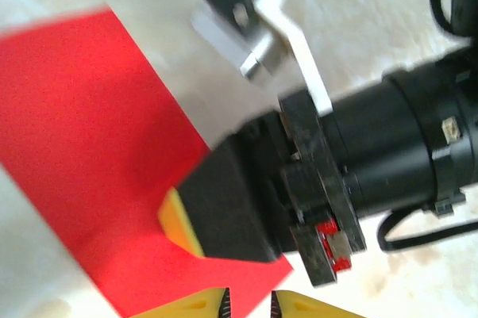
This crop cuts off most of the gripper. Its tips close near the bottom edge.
Prompt: Distance, please: fingertips to the red sheet located at (87, 148). A rough figure will do.
Response: 131 mm

